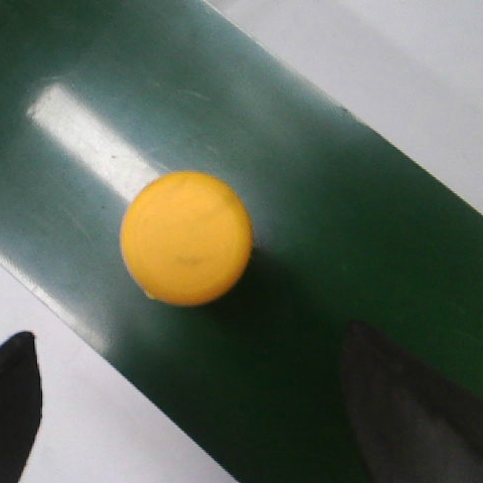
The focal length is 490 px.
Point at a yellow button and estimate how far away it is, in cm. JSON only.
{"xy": [186, 231], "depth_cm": 12.7}
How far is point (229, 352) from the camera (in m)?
0.207
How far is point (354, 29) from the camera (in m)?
0.282
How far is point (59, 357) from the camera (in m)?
0.285
